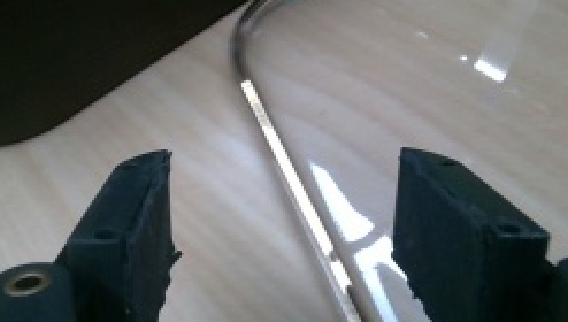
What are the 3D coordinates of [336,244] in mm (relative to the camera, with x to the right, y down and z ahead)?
(14, 23, 141)

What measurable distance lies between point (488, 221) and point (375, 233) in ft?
0.245

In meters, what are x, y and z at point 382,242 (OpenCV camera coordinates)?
(0.027, 0.022, 0.141)

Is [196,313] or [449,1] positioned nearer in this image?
[196,313]

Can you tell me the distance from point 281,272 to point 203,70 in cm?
8.2

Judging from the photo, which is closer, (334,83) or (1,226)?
(1,226)

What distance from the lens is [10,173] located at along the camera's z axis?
15.9 centimetres

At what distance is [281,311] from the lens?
0.132m

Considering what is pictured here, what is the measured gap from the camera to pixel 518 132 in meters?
0.160

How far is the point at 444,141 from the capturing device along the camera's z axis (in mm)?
159

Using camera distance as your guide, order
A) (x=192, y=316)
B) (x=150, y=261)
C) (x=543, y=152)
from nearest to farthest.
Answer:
(x=150, y=261) → (x=192, y=316) → (x=543, y=152)

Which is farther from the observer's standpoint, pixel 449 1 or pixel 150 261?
pixel 449 1

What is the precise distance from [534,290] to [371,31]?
0.136 metres

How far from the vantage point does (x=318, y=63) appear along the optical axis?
0.590ft

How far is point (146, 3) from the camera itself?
16.3 centimetres

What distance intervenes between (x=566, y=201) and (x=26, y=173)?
16.5 centimetres

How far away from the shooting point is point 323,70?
0.178m

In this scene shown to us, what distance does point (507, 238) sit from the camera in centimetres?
6.6

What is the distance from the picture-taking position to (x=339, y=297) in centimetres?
13.3

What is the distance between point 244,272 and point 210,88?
6.9 centimetres

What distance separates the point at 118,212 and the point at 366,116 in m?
0.110

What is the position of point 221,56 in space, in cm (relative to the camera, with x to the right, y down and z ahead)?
(-2.3, -3.9, 18.4)

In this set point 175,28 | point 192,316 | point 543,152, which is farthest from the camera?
point 175,28
